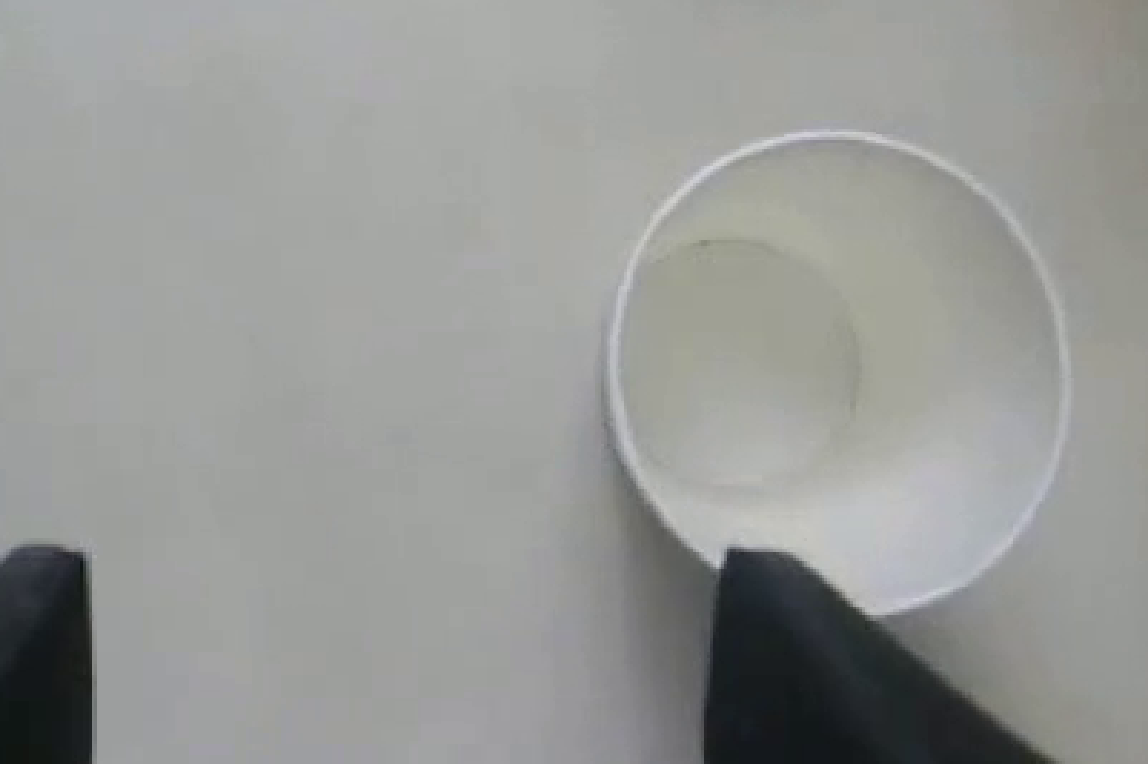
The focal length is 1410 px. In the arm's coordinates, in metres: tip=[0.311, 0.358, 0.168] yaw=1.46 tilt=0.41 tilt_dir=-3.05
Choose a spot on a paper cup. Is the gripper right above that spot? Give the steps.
Paper cup: pixel (840, 376)
Spot straight below the gripper: (465, 460)
Offset right in the picture ≈ 0.080 m
Offset up in the picture ≈ 0.021 m
Picture right, in the arm's axes = (cos(yaw), sin(yaw)) = (cos(1.46), sin(1.46)) = (0.111, 0.994)
Picture up, in the arm's axes = (-sin(yaw), cos(yaw)) = (-0.994, 0.111)
Move = offset right × picture right + offset up × picture up = 0.080 × (0.111, 0.994) + 0.021 × (-0.994, 0.111) = (-0.012, 0.082) m
New position = tip + move = (0.311, 0.358) + (-0.012, 0.082) = (0.299, 0.440) m
Distance to move = √((-0.012)² + 0.082²) = 0.083 m
Lined up (within 0.02 m)? 0.083 ≥ 0.02, so no
